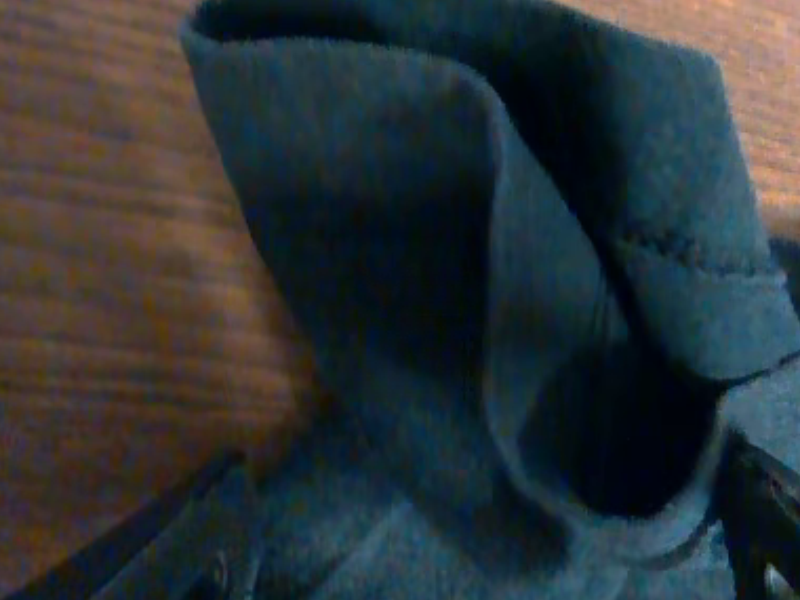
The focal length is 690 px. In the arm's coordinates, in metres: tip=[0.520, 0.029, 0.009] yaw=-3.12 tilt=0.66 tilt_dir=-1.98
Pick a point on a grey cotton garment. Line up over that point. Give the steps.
Grey cotton garment: at (565, 318)
Spot straight below the gripper: (468, 471)
Offset right in the image ≈ 0.014 m
Offset up in the image ≈ 0.024 m
Image right, in the arm's axes = (cos(yaw), sin(yaw)) = (cos(-3.12), sin(-3.12)) = (-1.000, -0.022)
Image up, in the arm's axes = (-sin(yaw), cos(yaw)) = (0.022, -1.000)
Move = offset right × image right + offset up × image up = 0.014 × (-1.000, -0.022) + 0.024 × (0.022, -1.000) = (-0.013, -0.024) m
New position = tip + move = (0.520, 0.029) + (-0.013, -0.024) = (0.507, 0.005) m
Length of the move = √((-0.013)² + (-0.024)²) = 0.027 m
Lined up before moving (within 0.02 m)? 0.027 ≥ 0.02, so no
